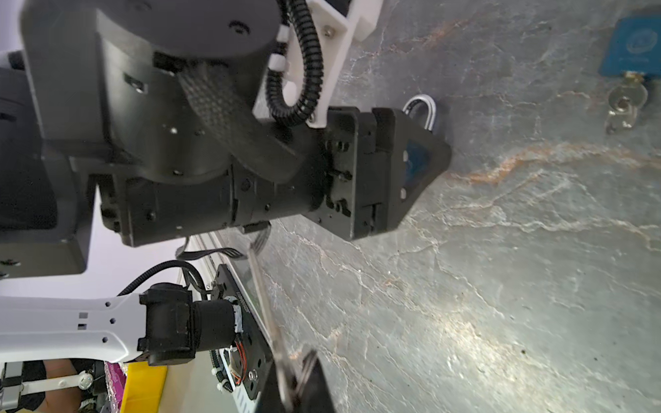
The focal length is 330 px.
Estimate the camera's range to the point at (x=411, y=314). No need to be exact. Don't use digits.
twenty-six centimetres
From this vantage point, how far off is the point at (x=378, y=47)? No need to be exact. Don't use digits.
thirty-one centimetres
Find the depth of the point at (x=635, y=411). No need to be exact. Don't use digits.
seventeen centimetres
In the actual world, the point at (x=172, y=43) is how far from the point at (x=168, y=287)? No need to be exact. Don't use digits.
forty centimetres
